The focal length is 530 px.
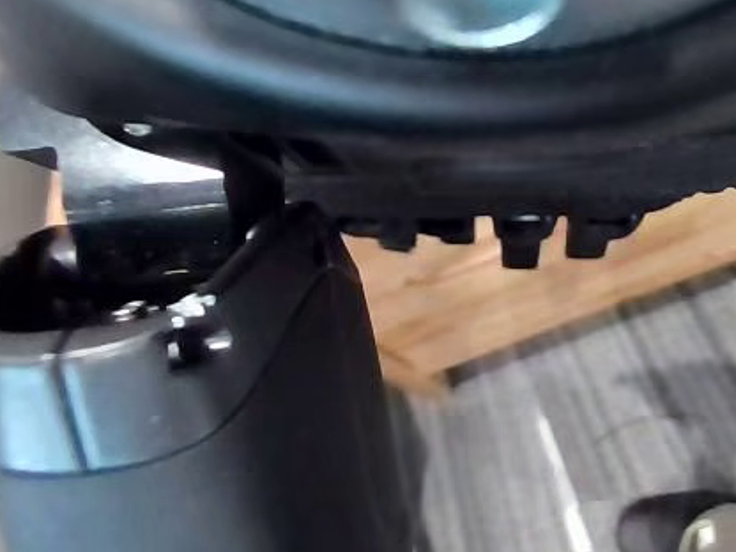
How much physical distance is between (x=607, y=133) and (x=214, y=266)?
45mm

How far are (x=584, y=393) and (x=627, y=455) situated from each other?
0.275 feet

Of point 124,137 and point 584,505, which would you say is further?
point 584,505

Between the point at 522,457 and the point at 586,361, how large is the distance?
0.470 feet

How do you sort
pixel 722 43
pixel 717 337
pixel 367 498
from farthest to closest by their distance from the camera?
pixel 717 337 > pixel 367 498 > pixel 722 43

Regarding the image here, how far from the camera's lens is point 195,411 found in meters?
0.052

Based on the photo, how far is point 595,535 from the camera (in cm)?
57.4

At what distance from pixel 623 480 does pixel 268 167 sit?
0.644 meters

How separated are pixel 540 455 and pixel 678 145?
0.645 m

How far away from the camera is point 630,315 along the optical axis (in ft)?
2.063

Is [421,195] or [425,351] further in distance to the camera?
[425,351]

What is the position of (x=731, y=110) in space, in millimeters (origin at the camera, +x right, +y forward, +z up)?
(38, 52, 17)

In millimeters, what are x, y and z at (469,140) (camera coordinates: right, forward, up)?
(11, 58, 15)

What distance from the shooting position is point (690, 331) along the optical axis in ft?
1.942

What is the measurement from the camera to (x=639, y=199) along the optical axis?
71mm

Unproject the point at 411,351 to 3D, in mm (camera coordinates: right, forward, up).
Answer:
(50, 604, -85)

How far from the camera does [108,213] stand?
65mm

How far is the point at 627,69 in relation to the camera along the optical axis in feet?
0.166

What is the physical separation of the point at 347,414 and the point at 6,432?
34 millimetres

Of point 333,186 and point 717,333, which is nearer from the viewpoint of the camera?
point 333,186

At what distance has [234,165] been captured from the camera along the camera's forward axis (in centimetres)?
6.4

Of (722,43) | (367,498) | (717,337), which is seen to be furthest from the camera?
(717,337)

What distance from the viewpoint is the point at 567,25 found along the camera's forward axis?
0.167 feet
